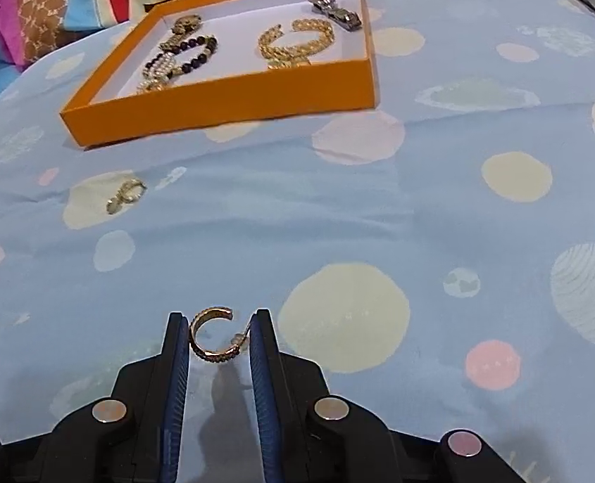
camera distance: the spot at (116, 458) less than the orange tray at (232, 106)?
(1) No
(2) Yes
2

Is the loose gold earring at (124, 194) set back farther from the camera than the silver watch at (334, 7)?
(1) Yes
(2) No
2

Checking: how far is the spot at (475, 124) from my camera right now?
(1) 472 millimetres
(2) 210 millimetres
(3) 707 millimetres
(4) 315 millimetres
2

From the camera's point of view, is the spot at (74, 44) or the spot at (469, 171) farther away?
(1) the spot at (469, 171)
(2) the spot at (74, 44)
2

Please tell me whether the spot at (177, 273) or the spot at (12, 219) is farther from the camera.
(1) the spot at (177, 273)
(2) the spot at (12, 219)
2

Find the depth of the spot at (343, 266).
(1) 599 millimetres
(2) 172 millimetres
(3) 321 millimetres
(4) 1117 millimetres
2

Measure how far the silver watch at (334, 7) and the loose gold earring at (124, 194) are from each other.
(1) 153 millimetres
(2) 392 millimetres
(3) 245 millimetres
3

